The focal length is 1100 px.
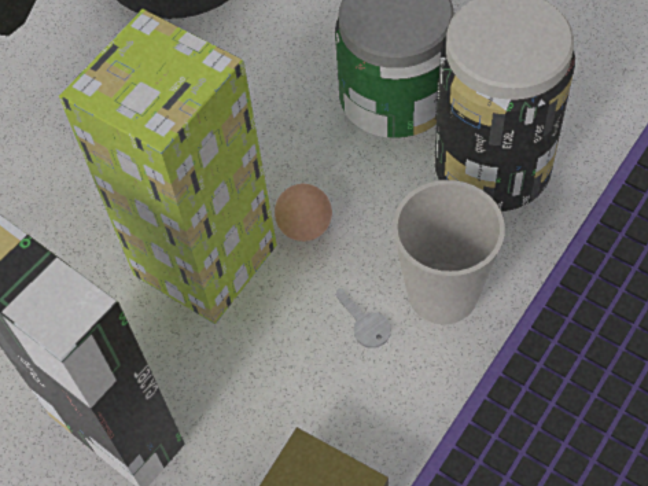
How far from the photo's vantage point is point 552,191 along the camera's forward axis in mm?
781

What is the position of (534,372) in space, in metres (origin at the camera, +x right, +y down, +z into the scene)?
(0.133, 0.082, 0.697)

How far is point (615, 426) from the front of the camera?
677 millimetres

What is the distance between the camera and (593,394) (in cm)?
68.8

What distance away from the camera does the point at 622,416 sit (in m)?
0.676

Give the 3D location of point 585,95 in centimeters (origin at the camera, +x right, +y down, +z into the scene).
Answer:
(19.6, -11.1, 82.2)

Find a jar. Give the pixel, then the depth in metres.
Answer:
(503,95), 0.661 metres

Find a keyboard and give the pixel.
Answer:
(608,360)

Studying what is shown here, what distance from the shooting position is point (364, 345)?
28.60 inches

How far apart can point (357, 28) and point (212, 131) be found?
183 millimetres

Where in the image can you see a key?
[365,323]

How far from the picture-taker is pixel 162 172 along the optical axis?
58.7 centimetres

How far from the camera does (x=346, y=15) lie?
75.0 centimetres

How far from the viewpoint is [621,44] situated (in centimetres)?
84.5
